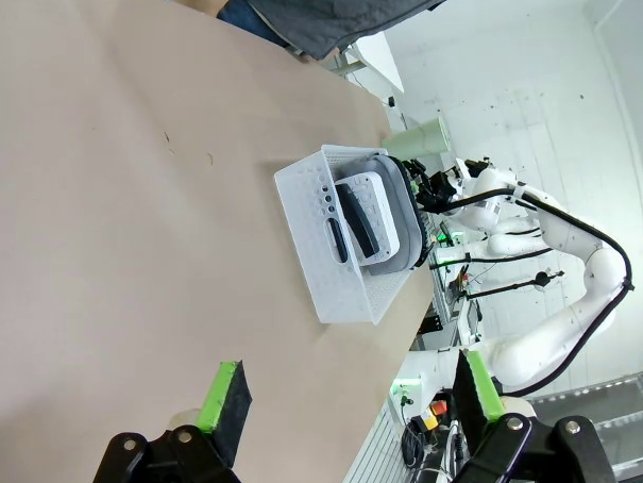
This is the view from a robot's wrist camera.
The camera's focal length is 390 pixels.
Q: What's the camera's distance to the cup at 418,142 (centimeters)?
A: About 88.1 centimeters.
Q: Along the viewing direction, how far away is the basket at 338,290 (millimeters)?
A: About 445 millimeters.
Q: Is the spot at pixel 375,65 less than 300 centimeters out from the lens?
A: Yes.
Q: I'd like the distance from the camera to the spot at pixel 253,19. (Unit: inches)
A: About 20.1 inches.
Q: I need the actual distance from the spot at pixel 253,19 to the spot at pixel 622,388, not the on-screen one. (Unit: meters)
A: About 4.078 meters.
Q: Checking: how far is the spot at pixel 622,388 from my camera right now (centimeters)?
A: About 268.4 centimeters.
